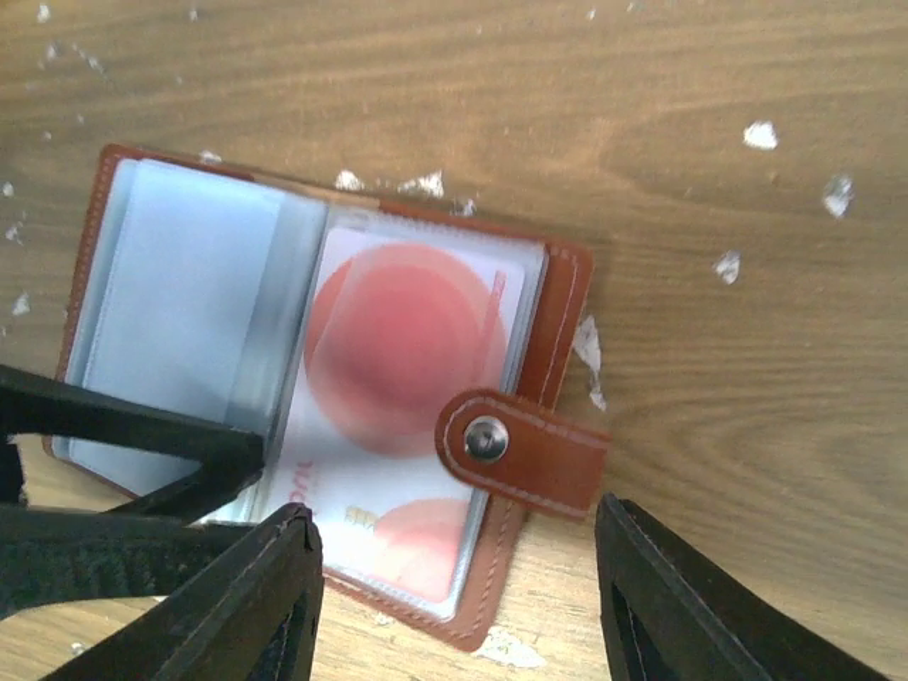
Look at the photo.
L/R offset to the brown card holder at (502, 443):
10 millimetres right
the brown card holder at (502, 443) camera depth:
120 millimetres
